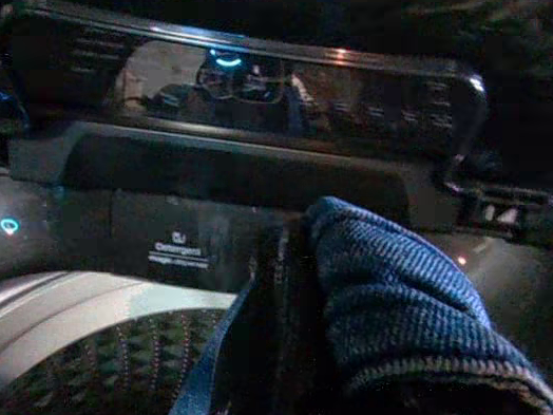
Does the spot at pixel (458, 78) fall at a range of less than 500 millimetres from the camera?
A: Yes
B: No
A
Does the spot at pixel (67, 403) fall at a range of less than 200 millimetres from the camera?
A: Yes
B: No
B
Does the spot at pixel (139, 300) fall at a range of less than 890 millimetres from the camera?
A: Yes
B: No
A
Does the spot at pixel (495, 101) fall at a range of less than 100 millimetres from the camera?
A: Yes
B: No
B
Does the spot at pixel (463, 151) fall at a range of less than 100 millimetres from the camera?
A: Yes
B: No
B
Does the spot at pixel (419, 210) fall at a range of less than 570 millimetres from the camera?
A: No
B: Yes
B
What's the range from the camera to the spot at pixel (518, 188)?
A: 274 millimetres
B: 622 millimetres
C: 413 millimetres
A
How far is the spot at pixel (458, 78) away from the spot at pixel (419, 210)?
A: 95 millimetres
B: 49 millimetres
A
